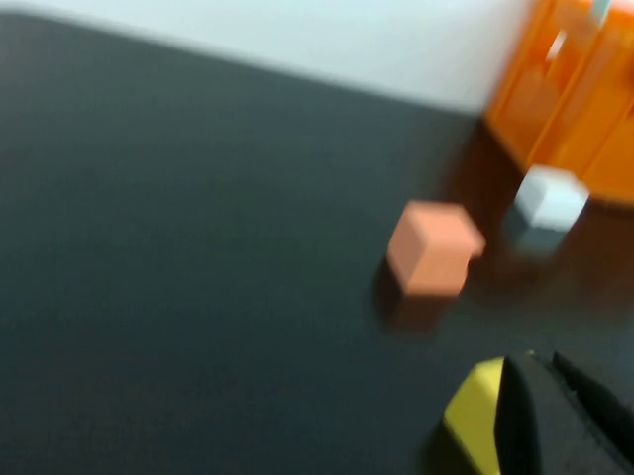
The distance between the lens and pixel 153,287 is 29.7 cm.
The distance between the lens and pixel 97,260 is 30.2 cm.
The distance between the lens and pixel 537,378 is 9.8 cm.
